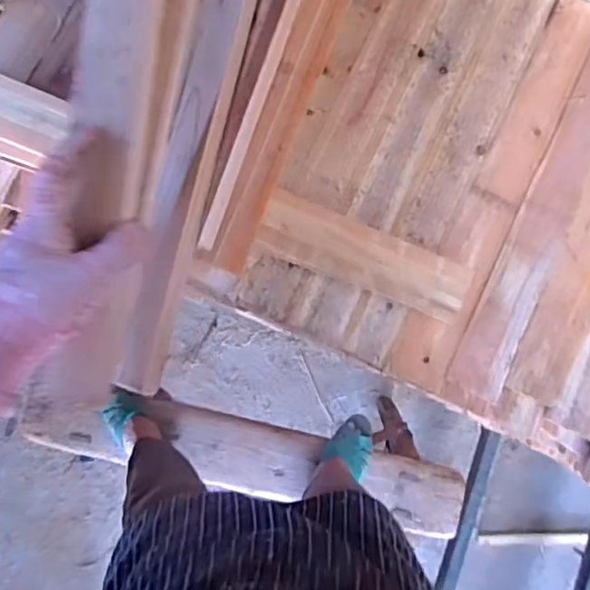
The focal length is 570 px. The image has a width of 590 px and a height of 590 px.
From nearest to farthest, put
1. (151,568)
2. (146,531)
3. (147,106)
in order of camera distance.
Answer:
(147,106) < (151,568) < (146,531)

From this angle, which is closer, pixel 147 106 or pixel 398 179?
pixel 147 106

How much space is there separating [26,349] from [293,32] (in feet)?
1.060

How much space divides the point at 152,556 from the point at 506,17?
703mm

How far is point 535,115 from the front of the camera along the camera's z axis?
0.533 meters

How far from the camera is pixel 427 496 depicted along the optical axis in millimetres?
1343

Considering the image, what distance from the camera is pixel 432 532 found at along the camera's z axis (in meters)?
1.321

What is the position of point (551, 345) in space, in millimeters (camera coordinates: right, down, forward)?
(244, 43, 535)

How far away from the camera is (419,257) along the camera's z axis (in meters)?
0.504

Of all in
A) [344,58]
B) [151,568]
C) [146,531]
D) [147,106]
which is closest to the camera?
[147,106]

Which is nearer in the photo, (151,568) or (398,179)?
(398,179)

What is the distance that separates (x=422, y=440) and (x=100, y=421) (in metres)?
0.945

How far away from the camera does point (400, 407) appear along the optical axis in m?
1.734

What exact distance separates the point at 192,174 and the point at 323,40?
17.0cm

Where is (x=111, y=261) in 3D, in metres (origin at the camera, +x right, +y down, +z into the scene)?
(-0.116, -0.025, 0.371)

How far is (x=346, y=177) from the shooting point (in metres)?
0.533

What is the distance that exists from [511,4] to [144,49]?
37.8 centimetres

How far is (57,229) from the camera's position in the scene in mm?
373

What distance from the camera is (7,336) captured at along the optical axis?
34.4cm

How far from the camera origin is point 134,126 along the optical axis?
39.0cm

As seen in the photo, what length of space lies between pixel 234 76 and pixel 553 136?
317mm

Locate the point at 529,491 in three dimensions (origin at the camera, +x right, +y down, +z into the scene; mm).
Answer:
(685, 551, 1709)

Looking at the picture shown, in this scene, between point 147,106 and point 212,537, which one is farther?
point 212,537
